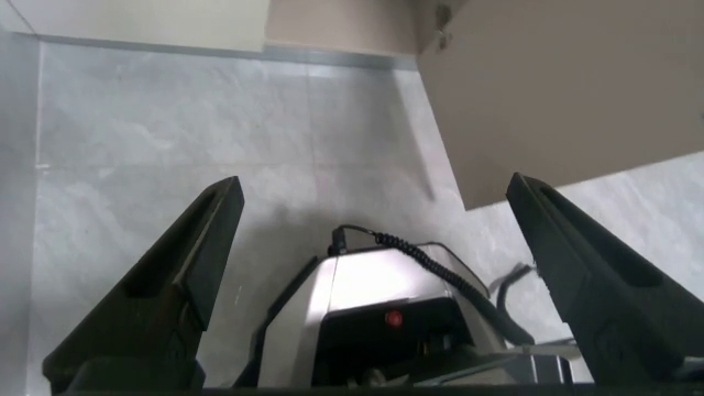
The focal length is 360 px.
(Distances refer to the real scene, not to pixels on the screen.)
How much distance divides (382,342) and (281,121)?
0.559m

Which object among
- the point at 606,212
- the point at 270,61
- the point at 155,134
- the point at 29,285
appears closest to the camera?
the point at 29,285

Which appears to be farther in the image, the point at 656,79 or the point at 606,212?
the point at 606,212

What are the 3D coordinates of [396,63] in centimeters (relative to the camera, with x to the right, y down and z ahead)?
(11.7, -35.9, 92.5)

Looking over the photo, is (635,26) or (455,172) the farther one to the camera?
(455,172)

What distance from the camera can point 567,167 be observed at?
1.927 feet

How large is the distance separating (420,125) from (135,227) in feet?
2.443

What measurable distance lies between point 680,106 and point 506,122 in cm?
27.7

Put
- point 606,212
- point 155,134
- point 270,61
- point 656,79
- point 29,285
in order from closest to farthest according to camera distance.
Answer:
1. point 656,79
2. point 29,285
3. point 155,134
4. point 270,61
5. point 606,212

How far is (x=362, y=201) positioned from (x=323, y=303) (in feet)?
1.228

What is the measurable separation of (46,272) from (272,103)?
1.883 feet

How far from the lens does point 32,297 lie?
0.661 m

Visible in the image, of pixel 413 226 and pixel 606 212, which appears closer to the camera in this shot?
pixel 413 226

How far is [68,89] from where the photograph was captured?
0.738 meters

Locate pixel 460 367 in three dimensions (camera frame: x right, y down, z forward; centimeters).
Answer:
(14.1, 21.3, 46.0)

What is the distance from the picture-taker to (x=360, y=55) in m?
0.840

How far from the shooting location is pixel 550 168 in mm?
618

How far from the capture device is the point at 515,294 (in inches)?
39.71

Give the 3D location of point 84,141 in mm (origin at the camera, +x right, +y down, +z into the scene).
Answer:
(-551, -126, 733)

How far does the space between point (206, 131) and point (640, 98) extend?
2.601 feet

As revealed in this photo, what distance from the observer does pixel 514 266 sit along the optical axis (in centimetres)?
102.6

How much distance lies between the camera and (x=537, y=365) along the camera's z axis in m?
0.430

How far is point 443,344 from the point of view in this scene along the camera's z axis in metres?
0.647
